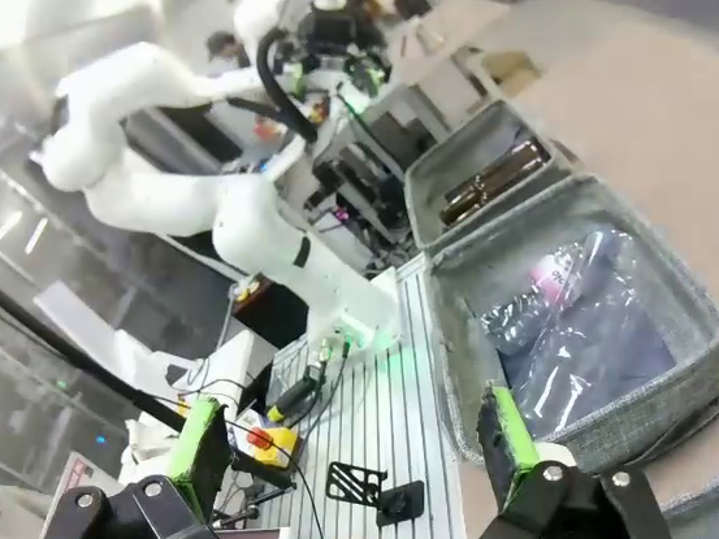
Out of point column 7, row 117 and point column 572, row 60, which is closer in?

point column 572, row 60

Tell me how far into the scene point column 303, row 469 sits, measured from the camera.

~83.0 cm

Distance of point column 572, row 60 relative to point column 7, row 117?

~342.4 cm

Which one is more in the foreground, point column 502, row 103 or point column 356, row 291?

point column 502, row 103

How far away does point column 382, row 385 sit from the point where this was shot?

~83.6 cm

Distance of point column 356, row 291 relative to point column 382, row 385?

~18.6 cm

